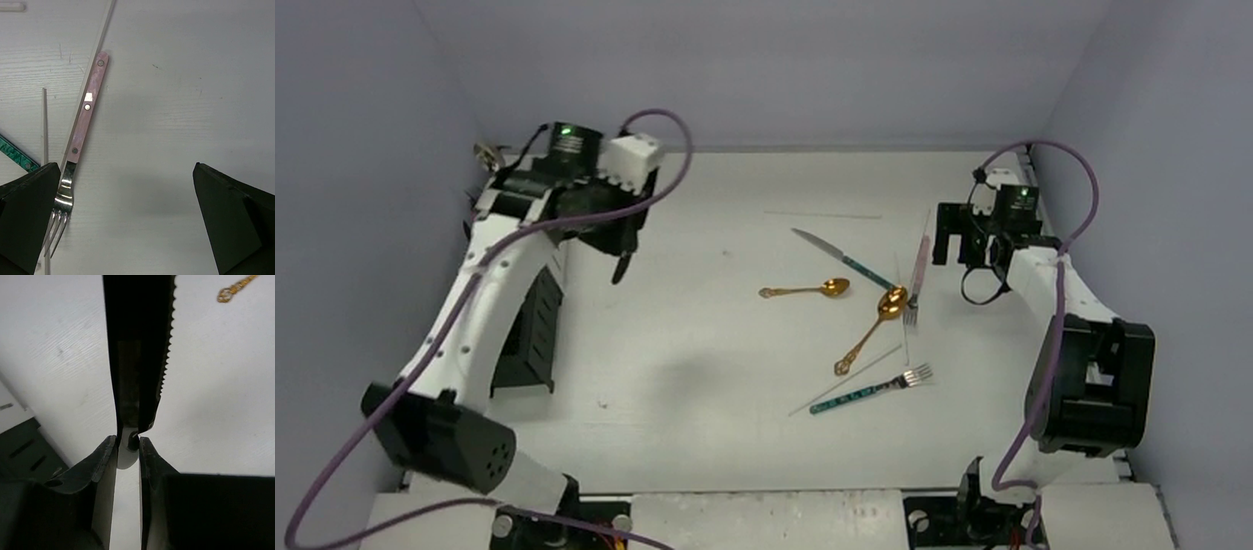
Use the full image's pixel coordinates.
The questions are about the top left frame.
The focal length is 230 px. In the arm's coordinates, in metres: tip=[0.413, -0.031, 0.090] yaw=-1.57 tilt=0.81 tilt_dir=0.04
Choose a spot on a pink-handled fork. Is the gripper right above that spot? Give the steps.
Pink-handled fork: pixel (83, 117)
Going straight down, the gripper lands at: (129, 152)
Offset right in the picture ≈ -0.047 m
Offset up in the picture ≈ 0.037 m
Picture right, in the arm's axes = (cos(yaw), sin(yaw)) = (cos(-1.57), sin(-1.57)) = (0.001, -1.000)
Picture up, in the arm's axes = (-sin(yaw), cos(yaw)) = (1.000, 0.001)
Move = offset right × picture right + offset up × picture up = -0.047 × (0.001, -1.000) + 0.037 × (1.000, 0.001) = (0.037, 0.047) m
New position = tip + move = (0.413, -0.031) + (0.037, 0.047) = (0.450, 0.016) m
Distance to move = √(0.037² + 0.047²) = 0.060 m
Lined up (within 0.02 m)? 0.060 ≥ 0.02, so no
